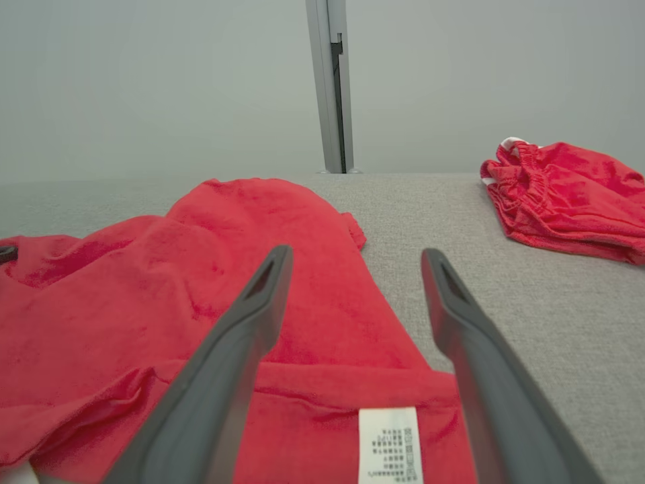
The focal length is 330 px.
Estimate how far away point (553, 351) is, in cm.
18.7
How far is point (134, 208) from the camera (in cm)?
34.8
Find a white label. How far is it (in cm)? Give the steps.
Position in the image: (390, 451)
Endpoints: (359, 445), (419, 445)
Apparent size = 419 - 359 = 60 px
Actual size ≈ 2.5 cm
Distance = focal length × actual size / apparent size = 330 × 2.5 / 60 = 13.8 cm
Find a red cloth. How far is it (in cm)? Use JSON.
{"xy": [70, 330], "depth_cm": 18.1}
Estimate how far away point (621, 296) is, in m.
0.22
